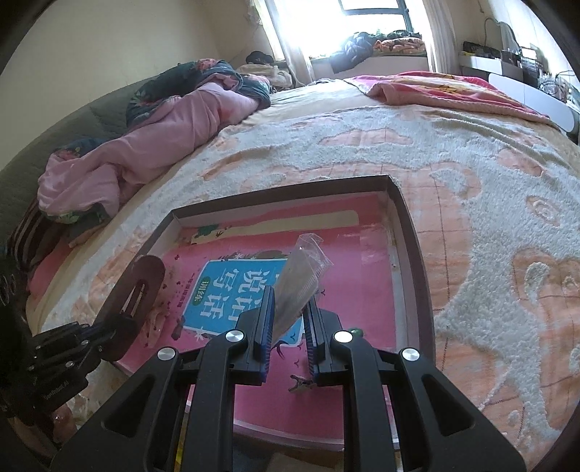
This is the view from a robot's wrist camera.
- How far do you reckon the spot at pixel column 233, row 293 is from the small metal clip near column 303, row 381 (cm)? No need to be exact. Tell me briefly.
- Just about 10 centimetres.
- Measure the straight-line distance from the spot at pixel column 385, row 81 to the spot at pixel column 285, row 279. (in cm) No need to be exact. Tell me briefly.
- It's about 119 centimetres.
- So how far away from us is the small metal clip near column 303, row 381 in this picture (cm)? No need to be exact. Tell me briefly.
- Roughly 12 centimetres.
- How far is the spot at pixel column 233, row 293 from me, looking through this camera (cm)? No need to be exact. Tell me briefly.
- It's 19 centimetres away.
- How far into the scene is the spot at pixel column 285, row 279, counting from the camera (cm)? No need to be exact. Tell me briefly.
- It's roughly 12 centimetres from the lens.
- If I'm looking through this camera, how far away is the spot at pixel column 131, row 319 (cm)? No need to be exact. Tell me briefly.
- It's 14 centimetres away.
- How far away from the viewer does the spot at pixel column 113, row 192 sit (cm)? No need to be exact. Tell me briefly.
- Roughly 54 centimetres.
